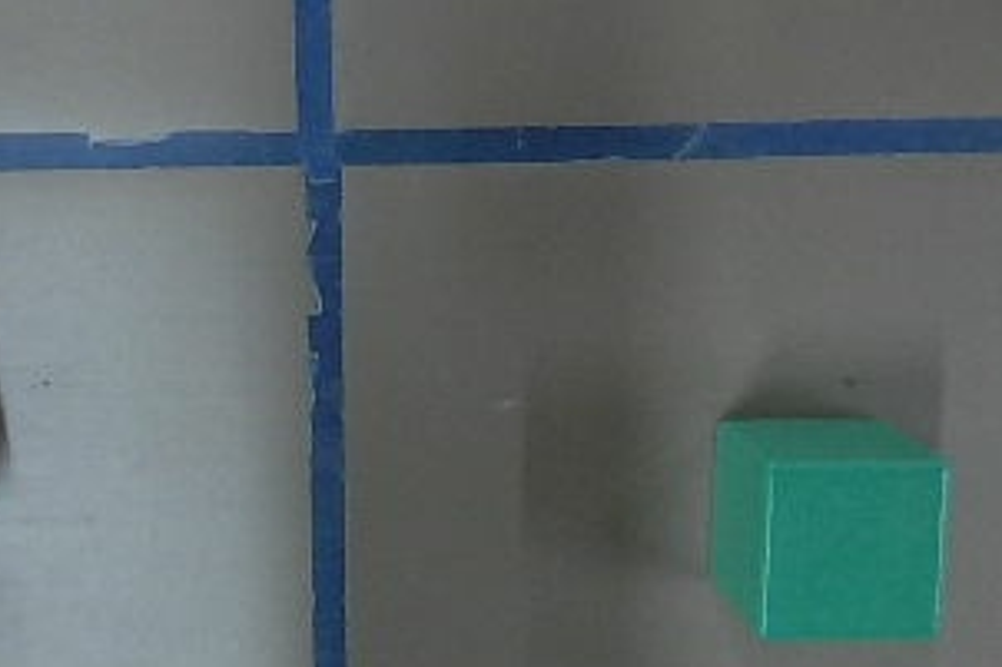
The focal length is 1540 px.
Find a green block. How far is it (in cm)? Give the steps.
Position in the image: (827, 502)
Edges: (715, 529), (943, 529)
Size in pixels = 943 - 715 = 228 px
Physical size ≈ 6.2 cm
Distance = focal length * physical size / size in pixels = 1540 * 6.2 / 228 = 41.9 cm
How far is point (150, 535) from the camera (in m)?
0.445
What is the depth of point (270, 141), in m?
0.424
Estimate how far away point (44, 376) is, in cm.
43.5
